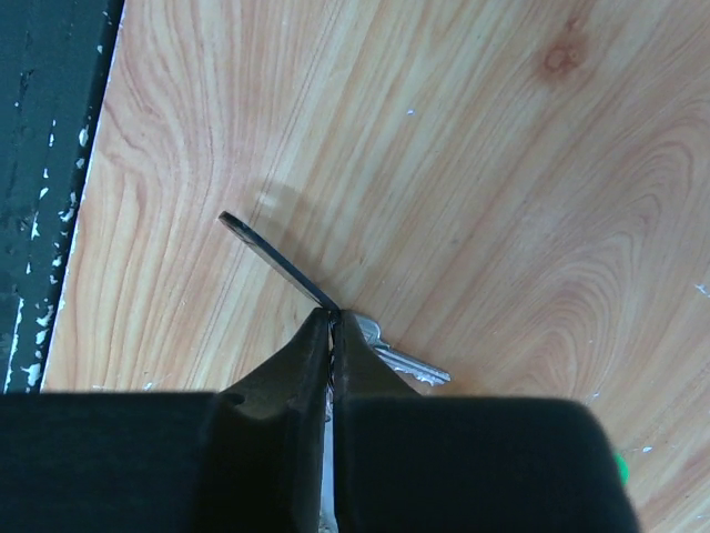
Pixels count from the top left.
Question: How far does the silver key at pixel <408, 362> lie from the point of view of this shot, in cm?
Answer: 16.0 centimeters.

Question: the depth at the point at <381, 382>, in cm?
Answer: 8.5 centimeters.

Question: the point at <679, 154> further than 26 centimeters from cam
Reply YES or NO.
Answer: NO.

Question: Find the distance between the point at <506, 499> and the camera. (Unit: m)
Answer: 0.029 meters.

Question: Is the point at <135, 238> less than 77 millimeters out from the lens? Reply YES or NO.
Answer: NO.

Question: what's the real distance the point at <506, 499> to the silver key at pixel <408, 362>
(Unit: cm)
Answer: 13.3 centimeters.

